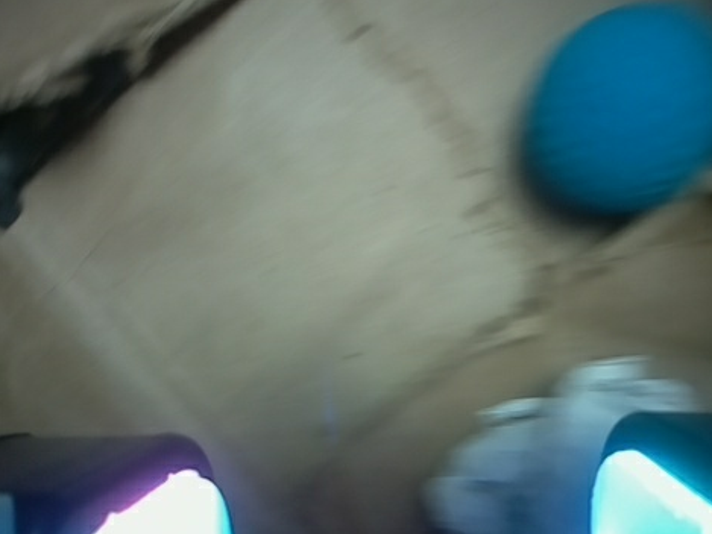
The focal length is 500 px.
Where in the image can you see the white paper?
(527, 501)

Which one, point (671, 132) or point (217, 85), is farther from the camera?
point (217, 85)

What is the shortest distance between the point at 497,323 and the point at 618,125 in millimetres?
54

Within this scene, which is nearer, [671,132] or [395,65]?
[671,132]

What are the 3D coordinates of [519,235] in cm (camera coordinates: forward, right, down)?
(12.2, 4.0, -0.8)

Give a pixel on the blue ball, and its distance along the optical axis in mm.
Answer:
(632, 106), 87 mm

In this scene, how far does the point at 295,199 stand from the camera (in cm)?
12.4

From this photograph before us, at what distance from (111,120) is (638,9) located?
4.70 inches

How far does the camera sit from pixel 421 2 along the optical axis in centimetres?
12.2

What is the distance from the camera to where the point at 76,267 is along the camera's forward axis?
125mm

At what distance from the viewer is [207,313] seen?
125mm

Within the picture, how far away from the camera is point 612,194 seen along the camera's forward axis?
0.09 meters

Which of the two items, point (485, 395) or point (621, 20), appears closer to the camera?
point (621, 20)

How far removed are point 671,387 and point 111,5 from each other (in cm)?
16.5

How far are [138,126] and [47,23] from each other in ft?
0.11

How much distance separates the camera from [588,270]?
11.2cm

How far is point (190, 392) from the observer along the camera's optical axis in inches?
4.90

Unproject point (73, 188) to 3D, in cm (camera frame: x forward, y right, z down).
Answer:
(12.4, -7.0, -1.9)

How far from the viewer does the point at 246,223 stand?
0.409 feet
